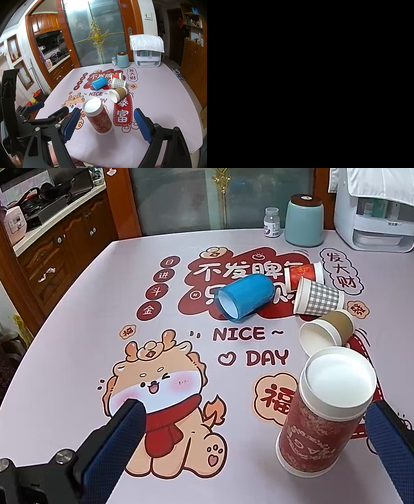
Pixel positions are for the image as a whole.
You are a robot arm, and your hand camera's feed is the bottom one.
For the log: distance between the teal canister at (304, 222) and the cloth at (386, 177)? 10.4 inches
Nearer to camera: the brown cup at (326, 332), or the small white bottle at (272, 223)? the brown cup
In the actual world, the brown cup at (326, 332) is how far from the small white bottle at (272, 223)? 18.5 inches
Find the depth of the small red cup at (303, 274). 19.0 inches
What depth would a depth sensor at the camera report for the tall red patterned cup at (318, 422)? 7.4 inches
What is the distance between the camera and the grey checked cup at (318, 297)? 16.9 inches
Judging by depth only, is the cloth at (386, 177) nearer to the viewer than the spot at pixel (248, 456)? no
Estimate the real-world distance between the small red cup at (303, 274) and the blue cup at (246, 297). 5.1 inches
